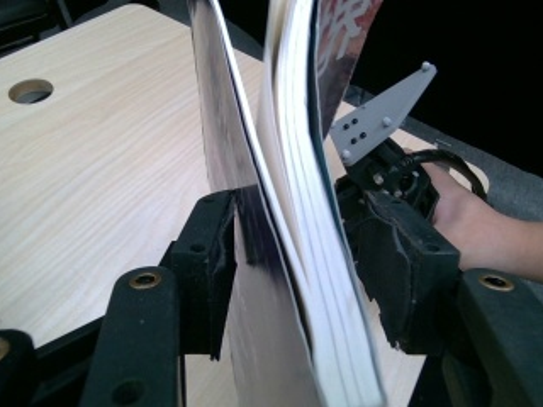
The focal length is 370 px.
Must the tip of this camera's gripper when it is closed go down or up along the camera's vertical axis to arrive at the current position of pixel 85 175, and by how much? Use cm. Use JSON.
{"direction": "up", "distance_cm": 3.7}

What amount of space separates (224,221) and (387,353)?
0.271 meters

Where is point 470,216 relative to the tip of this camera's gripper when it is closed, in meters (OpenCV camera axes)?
(0.140, 0.002, 0.162)

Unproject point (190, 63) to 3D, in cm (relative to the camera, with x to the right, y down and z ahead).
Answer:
(-11.3, -19.7, 51.5)

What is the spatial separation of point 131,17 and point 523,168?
1.220 meters

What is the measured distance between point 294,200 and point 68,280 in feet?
0.960

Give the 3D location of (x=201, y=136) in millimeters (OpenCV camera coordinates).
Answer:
(-83, -79, 431)

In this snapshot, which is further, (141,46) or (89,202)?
(141,46)

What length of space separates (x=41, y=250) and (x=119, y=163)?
117mm

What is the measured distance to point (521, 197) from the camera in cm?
130.5

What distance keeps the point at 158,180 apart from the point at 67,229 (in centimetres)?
9.8

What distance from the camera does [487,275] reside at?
0.071 metres

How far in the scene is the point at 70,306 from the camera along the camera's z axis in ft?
0.976

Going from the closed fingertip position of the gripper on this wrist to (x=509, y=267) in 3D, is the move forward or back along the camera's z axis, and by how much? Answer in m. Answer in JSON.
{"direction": "forward", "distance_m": 0.168}

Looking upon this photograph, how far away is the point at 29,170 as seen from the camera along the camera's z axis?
1.226ft

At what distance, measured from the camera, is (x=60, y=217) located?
34.5 cm

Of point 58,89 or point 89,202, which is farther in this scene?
point 58,89

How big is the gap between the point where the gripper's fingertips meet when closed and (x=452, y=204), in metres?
0.209

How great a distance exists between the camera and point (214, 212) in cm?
9.2

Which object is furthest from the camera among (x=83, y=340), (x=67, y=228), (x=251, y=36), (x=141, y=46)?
(x=251, y=36)

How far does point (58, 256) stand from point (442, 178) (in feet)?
1.088

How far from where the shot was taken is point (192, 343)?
0.077 metres

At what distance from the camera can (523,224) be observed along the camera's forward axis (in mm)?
286

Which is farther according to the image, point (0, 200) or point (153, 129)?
point (153, 129)

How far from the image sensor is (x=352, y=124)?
265 millimetres

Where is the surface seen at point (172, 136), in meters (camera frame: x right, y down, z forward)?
(-0.115, -0.078, 0.425)

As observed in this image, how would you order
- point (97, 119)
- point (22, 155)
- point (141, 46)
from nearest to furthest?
point (22, 155) < point (97, 119) < point (141, 46)
